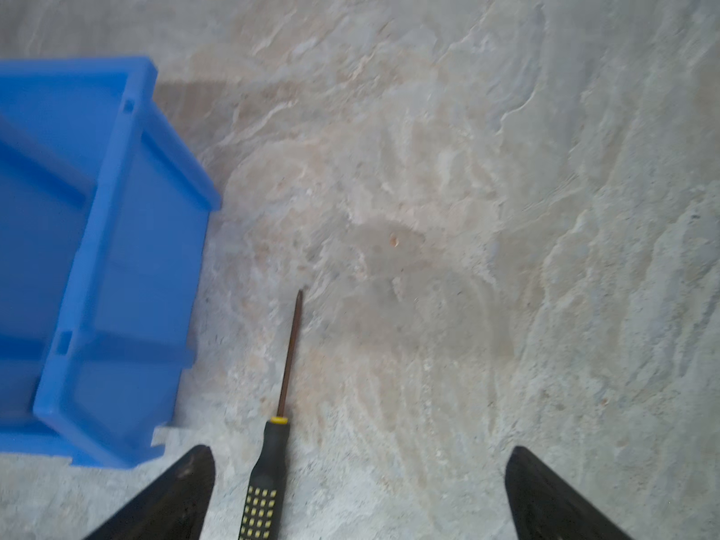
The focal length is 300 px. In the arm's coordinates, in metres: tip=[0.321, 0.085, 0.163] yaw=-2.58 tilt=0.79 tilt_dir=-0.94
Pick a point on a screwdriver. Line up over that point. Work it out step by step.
Screwdriver: at (266, 492)
Where the gripper would land: (375, 413)
Gap right in the picture ≈ -0.075 m
Gap up in the picture ≈ -0.045 m
Picture right, in the arm's axes = (cos(yaw), sin(yaw)) = (cos(-2.58), sin(-2.58)) = (-0.846, -0.533)
Picture up, in the arm's axes = (-sin(yaw), cos(yaw)) = (0.533, -0.846)
Move = gap right × picture right + gap up × picture up = -0.075 × (-0.846, -0.533) + (-0.045) × (0.533, -0.846) = (0.039, 0.078) m
Target = tip + move = (0.321, 0.085) + (0.039, 0.078) = (0.360, 0.163) m
Distance to move = √(0.039² + 0.078²) = 0.087 m
Lined up to begin with (within 0.02 m)? 0.087 ≥ 0.02, so no
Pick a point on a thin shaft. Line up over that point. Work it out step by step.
Thin shaft: at (299, 302)
Where the gripper would land: (375, 413)
Gap right in the picture ≈ -0.064 m
Gap up in the picture ≈ 0.082 m
Picture right, in the arm's axes = (cos(yaw), sin(yaw)) = (cos(-2.58), sin(-2.58)) = (-0.846, -0.533)
Picture up, in the arm's axes = (-sin(yaw), cos(yaw)) = (0.533, -0.846)
Move = gap right × picture right + gap up × picture up = -0.064 × (-0.846, -0.533) + 0.082 × (0.533, -0.846) = (0.098, -0.035) m
Target = tip + move = (0.321, 0.085) + (0.098, -0.035) = (0.419, 0.050) m
Distance to move = √(0.098² + (-0.035)²) = 0.104 m
Lined up to begin with (within 0.02 m)? 0.104 ≥ 0.02, so no
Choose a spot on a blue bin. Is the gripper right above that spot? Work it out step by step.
Blue bin: at (77, 194)
Where the gripper would land: (375, 413)
Gap right in the picture ≈ -0.278 m
Gap up in the picture ≈ 0.176 m
Picture right, in the arm's axes = (cos(yaw), sin(yaw)) = (cos(-2.58), sin(-2.58)) = (-0.846, -0.533)
Picture up, in the arm's axes = (-sin(yaw), cos(yaw)) = (0.533, -0.846)
Move = gap right × picture right + gap up × picture up = -0.278 × (-0.846, -0.533) + 0.176 × (0.533, -0.846) = (0.329, -0.001) m
Target = tip + move = (0.321, 0.085) + (0.329, -0.001) = (0.650, 0.084) m
Distance to move = √(0.329² + (-0.001)²) = 0.329 m
Lined up (within 0.02 m)? 0.329 ≥ 0.02, so no
